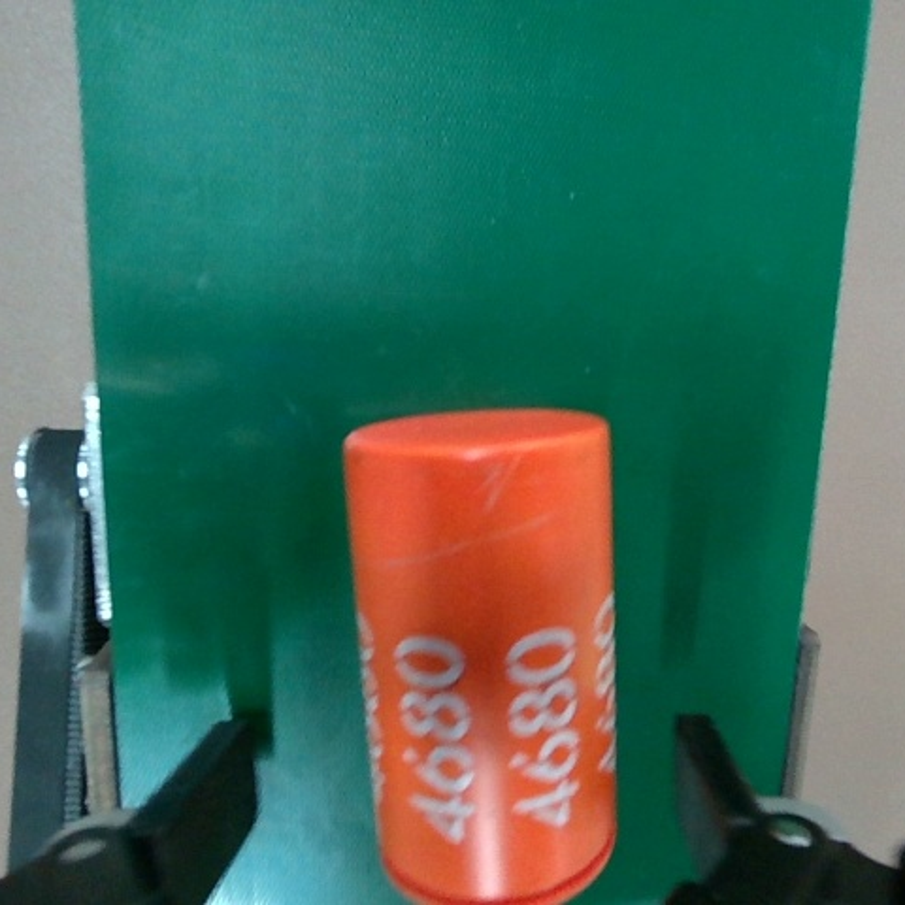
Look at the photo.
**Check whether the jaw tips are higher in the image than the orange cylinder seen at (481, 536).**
No.

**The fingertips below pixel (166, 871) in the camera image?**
No.

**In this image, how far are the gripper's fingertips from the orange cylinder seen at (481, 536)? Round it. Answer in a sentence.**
The distance from the fingertips to the orange cylinder seen at (481, 536) is 7 cm.

